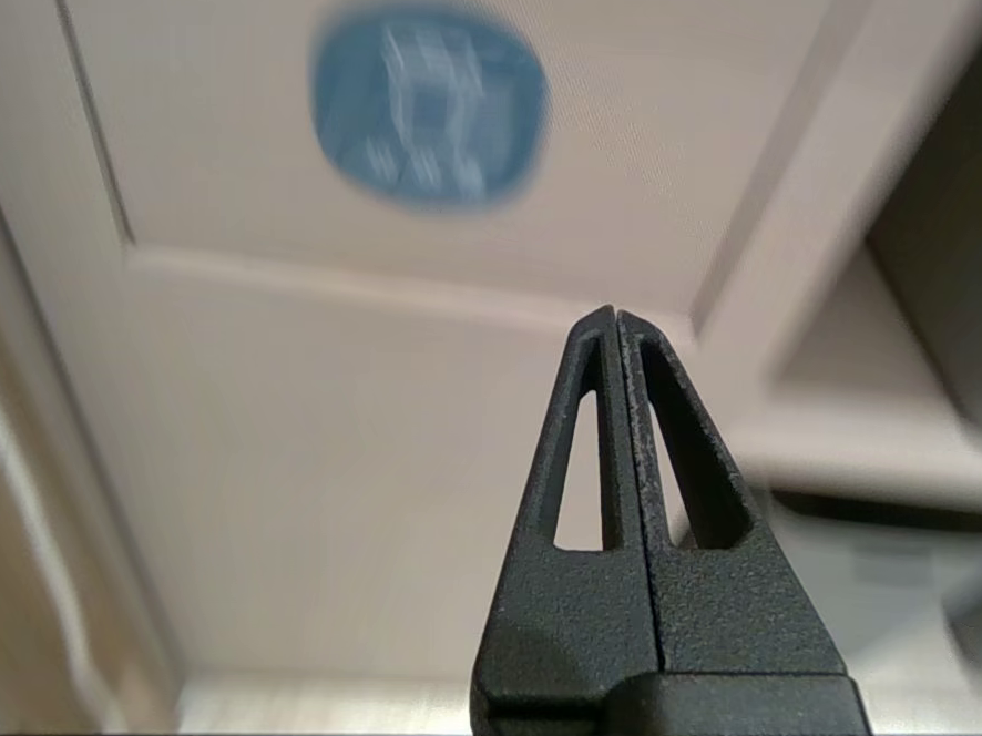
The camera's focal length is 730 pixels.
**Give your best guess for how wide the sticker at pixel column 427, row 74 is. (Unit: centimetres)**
9.7 cm.

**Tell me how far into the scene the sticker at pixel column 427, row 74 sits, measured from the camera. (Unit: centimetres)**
29.9 cm.

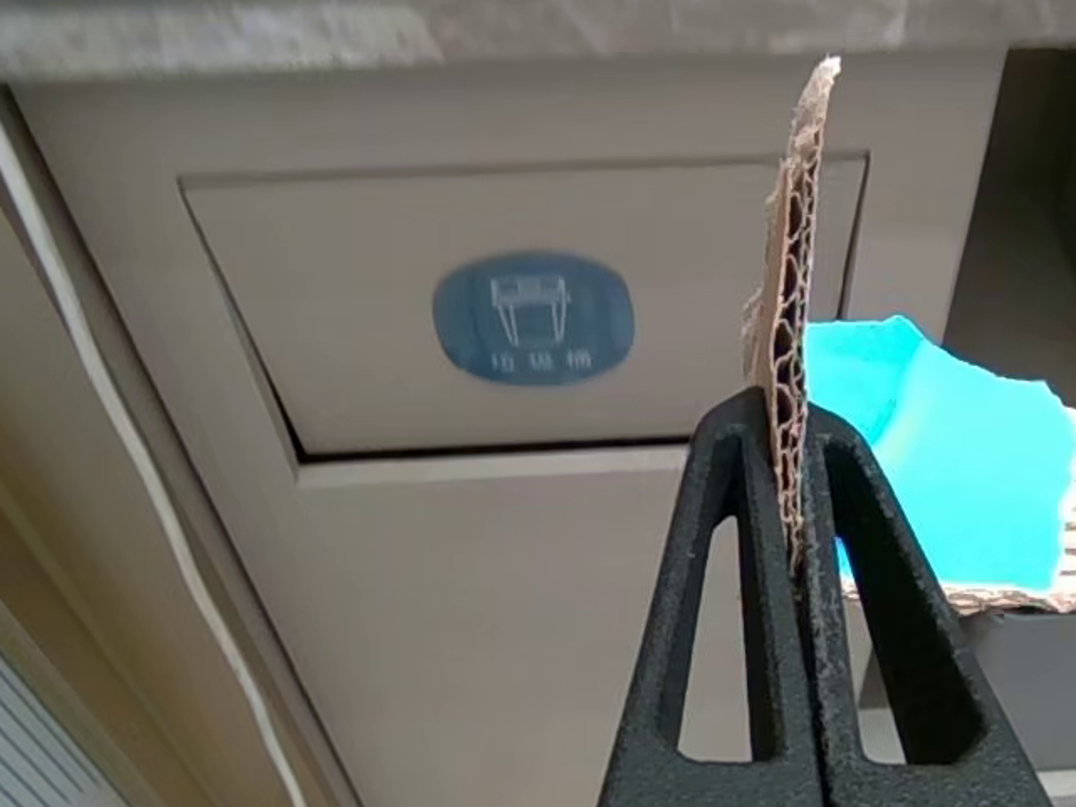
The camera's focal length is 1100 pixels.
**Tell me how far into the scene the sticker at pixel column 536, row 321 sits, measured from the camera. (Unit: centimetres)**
55.3 cm.

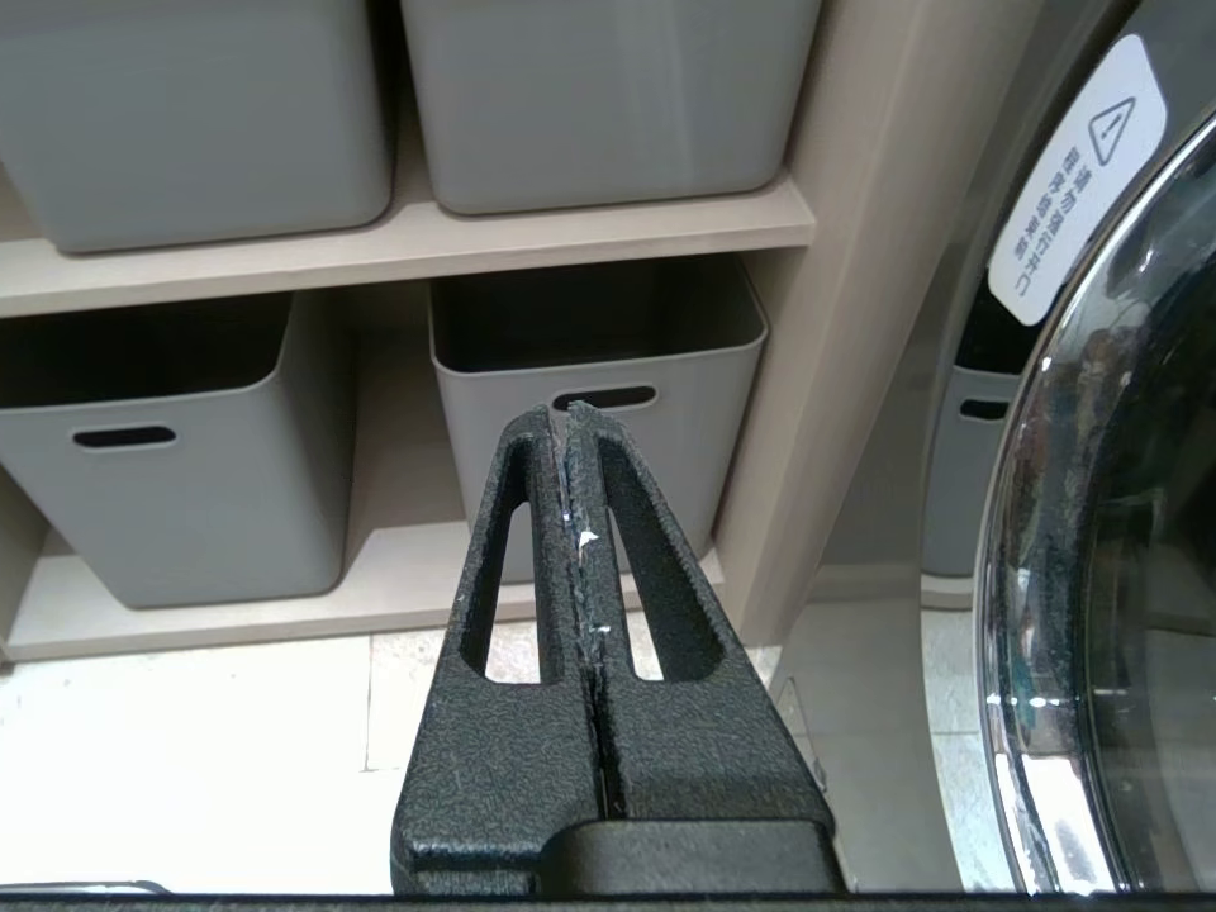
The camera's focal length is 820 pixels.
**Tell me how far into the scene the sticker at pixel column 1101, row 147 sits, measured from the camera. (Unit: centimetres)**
27.8 cm.

